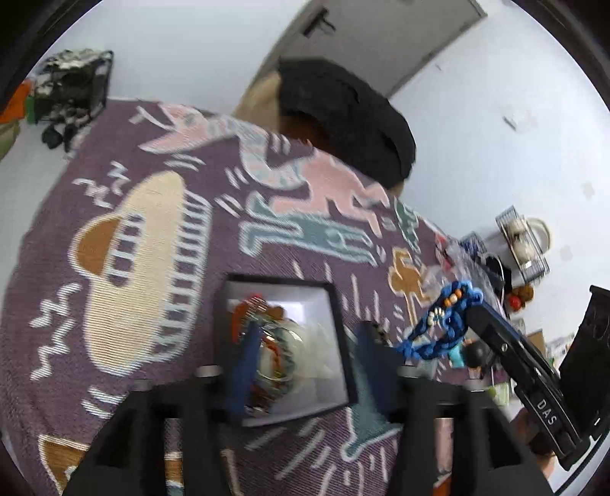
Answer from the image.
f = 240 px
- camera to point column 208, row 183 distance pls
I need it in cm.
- 26.0 cm
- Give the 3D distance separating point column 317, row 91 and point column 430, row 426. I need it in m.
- 0.589 m
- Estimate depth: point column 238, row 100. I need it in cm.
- 122.4 cm
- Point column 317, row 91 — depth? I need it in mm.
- 432 mm
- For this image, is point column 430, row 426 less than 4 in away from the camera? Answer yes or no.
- yes
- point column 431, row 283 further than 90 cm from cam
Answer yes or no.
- no
